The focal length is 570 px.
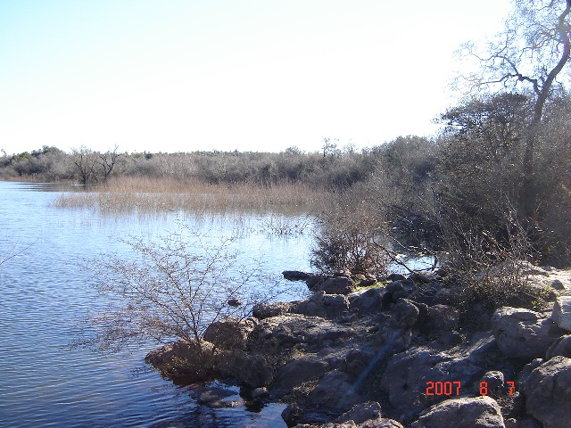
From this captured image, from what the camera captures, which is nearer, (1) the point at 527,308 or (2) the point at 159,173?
(1) the point at 527,308

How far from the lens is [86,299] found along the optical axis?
511 inches

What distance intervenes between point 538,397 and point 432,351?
2161 millimetres

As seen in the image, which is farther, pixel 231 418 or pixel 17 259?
pixel 17 259

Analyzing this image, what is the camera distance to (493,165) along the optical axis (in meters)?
16.2

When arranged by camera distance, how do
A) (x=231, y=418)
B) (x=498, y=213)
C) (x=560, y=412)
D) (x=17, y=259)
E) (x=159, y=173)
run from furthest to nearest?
(x=159, y=173), (x=17, y=259), (x=498, y=213), (x=231, y=418), (x=560, y=412)

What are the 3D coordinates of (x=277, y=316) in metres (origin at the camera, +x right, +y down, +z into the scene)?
(-0.15, 2.00, 11.11)

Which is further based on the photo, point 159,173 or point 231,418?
point 159,173

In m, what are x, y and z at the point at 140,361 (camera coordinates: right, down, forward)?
(-2.47, 2.51, 9.64)

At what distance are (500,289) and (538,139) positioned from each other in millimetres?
9092

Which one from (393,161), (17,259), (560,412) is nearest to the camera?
(560,412)

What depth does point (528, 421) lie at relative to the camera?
18.9ft

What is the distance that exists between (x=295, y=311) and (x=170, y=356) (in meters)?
2.97

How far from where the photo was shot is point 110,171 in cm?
5634

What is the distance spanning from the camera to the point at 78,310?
1205 centimetres

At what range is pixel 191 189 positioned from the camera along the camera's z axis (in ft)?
114

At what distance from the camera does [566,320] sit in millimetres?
6617

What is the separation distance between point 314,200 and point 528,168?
1429 cm

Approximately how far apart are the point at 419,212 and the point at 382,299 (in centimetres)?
1159

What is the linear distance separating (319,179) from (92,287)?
26.5 m

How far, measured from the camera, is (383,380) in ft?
25.6

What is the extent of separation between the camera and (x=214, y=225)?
2642cm

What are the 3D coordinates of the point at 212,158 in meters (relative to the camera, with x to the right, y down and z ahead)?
(-7.46, -5.72, 58.12)
